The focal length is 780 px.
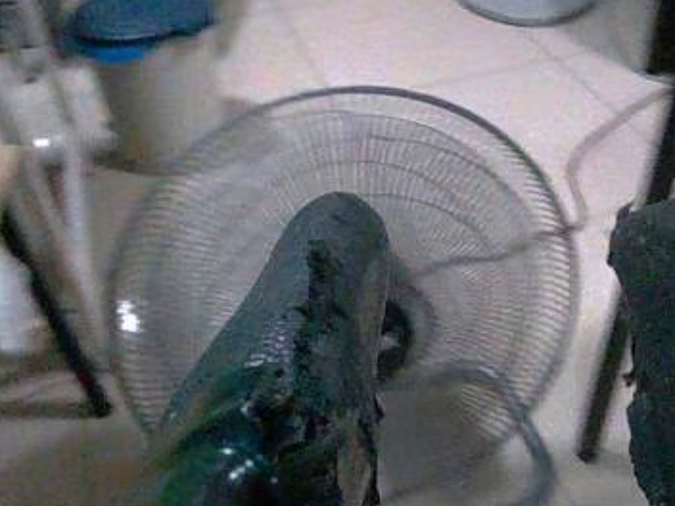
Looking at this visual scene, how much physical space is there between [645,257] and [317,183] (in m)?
0.646

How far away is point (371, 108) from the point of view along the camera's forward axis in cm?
68.4

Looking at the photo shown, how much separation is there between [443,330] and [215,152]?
0.883ft

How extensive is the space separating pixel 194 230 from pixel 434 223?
0.218 metres

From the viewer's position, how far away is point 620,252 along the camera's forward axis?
0.303 ft

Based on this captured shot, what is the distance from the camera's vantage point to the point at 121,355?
72.1 centimetres

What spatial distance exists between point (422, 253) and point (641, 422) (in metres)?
0.660

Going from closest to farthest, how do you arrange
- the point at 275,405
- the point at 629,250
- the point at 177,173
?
the point at 275,405 → the point at 629,250 → the point at 177,173

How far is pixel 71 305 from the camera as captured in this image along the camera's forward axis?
1.097 meters

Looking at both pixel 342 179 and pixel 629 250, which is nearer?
pixel 629 250

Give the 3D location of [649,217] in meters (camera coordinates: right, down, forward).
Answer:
(0.036, -0.004, 0.087)

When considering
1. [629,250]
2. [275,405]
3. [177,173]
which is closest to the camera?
[275,405]

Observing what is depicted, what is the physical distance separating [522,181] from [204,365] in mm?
661

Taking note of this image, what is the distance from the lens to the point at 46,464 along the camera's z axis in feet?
3.393

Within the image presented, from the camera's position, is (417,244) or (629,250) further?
(417,244)

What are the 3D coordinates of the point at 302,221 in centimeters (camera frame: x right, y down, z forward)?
(-0.4, -0.4, 9.1)

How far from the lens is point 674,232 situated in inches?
3.19

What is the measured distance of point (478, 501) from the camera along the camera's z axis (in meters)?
0.912

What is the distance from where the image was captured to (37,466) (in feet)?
3.390

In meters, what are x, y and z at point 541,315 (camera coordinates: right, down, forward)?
(0.198, 0.061, 0.747)

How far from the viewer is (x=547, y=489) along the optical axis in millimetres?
903
